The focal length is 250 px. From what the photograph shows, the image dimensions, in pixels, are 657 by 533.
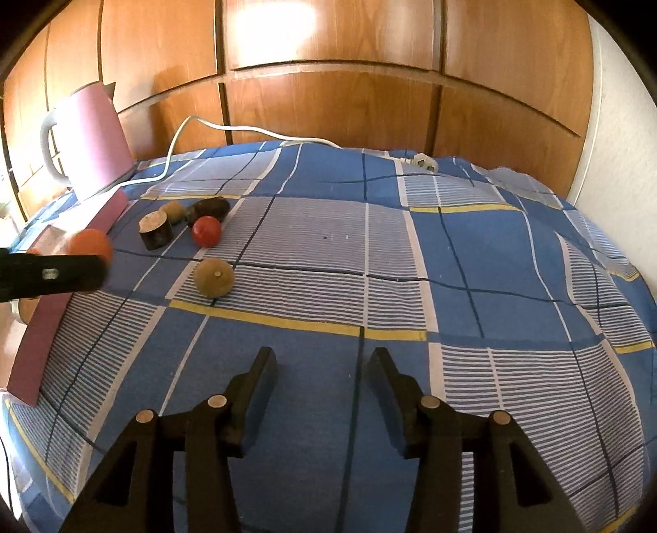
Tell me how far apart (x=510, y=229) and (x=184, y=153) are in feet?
1.825

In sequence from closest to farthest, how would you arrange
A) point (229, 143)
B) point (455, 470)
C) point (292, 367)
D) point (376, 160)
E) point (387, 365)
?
point (455, 470) → point (387, 365) → point (292, 367) → point (376, 160) → point (229, 143)

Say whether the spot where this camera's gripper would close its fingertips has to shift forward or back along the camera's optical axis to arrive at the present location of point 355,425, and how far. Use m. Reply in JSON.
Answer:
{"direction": "back", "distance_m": 0.030}

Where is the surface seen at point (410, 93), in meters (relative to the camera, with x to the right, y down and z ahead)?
(0.148, -0.328, 0.318)

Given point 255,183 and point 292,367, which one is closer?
point 292,367

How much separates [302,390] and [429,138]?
45.7 centimetres

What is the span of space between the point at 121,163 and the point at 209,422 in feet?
1.681

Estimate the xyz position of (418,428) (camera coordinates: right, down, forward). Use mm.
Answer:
(29, 44, 65)

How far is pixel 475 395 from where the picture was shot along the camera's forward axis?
0.104 metres

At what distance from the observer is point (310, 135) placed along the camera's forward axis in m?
0.400

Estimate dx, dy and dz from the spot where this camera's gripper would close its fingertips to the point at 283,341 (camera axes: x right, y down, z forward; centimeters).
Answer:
(-2.2, -0.7, 0.2)

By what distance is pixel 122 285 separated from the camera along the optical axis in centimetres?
15.8

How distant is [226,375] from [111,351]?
86 millimetres

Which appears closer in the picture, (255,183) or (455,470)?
(455,470)

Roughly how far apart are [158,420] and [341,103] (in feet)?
1.541

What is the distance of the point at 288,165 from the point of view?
1.028ft

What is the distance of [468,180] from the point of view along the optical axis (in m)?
0.309

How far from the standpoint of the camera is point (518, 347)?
0.402ft

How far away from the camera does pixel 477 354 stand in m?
0.122

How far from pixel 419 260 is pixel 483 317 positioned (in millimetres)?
65

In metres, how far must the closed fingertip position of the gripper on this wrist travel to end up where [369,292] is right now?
0.052

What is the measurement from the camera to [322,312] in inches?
5.75

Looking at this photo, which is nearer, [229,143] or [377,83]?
[377,83]

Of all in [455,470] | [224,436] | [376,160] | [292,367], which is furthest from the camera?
[376,160]

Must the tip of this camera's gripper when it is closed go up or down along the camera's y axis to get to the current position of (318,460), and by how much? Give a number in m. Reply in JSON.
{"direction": "down", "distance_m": 0.036}

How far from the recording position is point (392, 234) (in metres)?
0.205

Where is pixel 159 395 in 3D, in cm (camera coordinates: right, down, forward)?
(-8.4, 5.6, 10.1)
